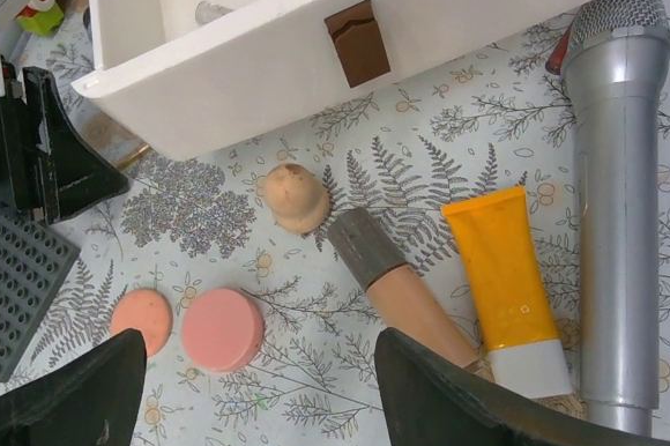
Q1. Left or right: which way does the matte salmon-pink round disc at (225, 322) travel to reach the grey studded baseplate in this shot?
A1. left

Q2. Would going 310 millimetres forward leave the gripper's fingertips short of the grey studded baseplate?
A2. no

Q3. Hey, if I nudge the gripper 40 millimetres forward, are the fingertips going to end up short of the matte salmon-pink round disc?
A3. yes

